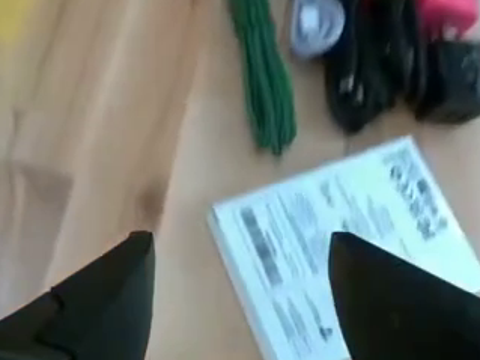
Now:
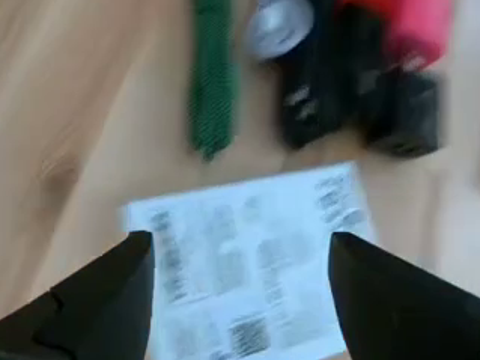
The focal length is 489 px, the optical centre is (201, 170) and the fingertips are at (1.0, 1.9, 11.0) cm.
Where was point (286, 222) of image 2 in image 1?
[360, 200]
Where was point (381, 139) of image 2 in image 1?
[433, 109]
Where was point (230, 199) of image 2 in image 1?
[305, 188]
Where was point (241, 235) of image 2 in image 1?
[321, 219]
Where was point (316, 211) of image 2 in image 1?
[386, 185]
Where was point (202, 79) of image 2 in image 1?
[257, 85]
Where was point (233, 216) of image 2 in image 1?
[310, 202]
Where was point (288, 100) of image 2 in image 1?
[339, 89]
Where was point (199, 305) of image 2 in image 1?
[297, 286]
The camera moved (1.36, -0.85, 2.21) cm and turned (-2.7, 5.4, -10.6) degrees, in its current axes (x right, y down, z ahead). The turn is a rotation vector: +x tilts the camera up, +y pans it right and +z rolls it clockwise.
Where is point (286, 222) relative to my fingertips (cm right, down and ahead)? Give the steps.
Same point in image 1: (360, 200)
Lens distortion: small
Without the rotation = (360, 200) rotated by (2.7, -5.4, 10.6) degrees = (304, 200)
Parallax in y = 200 − 222 = -22 px
Pixels from centre = 200 − 170 = 30 px
Depth = (focal length × move down − pixels from centre × move ahead) / parallax = (489 × (-0.85) − 30 × 2.21) / (-22) = (-415.65 − 66.3) / (-22) = -481.95 / (-22) = 21.9 cm
Right of the camera = (x − centre x) × depth / focal length = (286 − 201) × 21.9 / 489 = 3.8 cm
Down from the camera = (y − centre y) × depth / focal length = (222 − 170) × 21.9 / 489 = 2.3 cm
From the fingertips = (right, down, depth) − fingertips = (3.8, 2.3, 21.9) − (1.0, 1.9, 11.0) = (2.8, 0.4, 10.9) cm
Between the fingers? no
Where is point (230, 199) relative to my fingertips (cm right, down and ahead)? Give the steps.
Same point in image 1: (305, 188)
Lens distortion: small
Without the rotation = (305, 188) rotated by (2.7, -5.4, 10.6) degrees = (255, 179)
Parallax in x = 255 − 230 = 25 px
Pixels from centre = 255 − 201 = 54 px
Depth = (focal length × move right − pixels from centre × move ahead) / parallax = (489 × 1.36 − 54 × 2.21) / 25 = (665.04 − 119.34) / 25 = 545.7 / 25 = 21.8 cm
Right of the camera = (x − centre x) × depth / focal length = (230 − 201) × 21.8 / 489 = 1.3 cm
Down from the camera = (y − centre y) × depth / focal length = (199 − 170) × 21.8 / 489 = 1.3 cm
From the fingertips = (right, down, depth) − fingertips = (1.3, 1.3, 21.8) − (1.0, 1.9, 11.0) = (0.3, -0.6, 10.8) cm
Between the fingers? no
